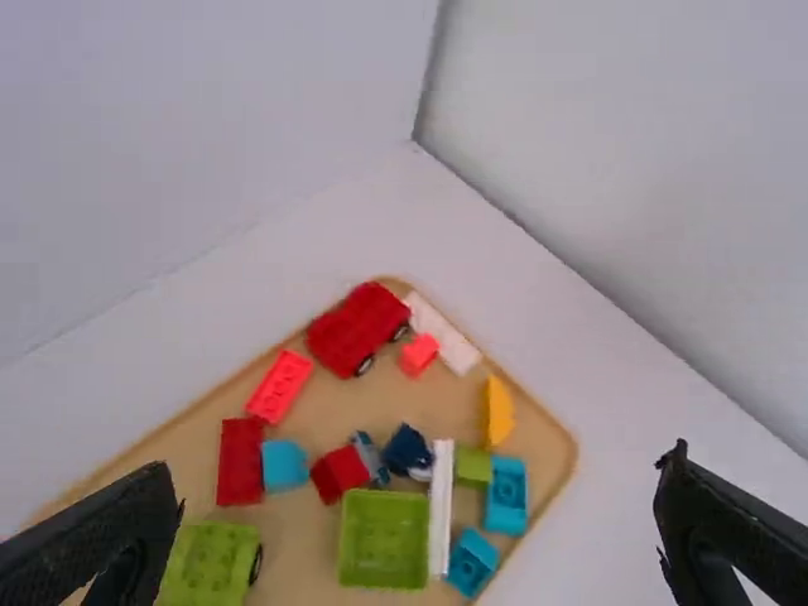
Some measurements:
right of the claw: the yellow curved block at (500, 404)? -> Yep.
Along the approach axis only, how far from the fingertips to the yellow curved block at (500, 404)? Spell it out. -> Twenty-eight centimetres.
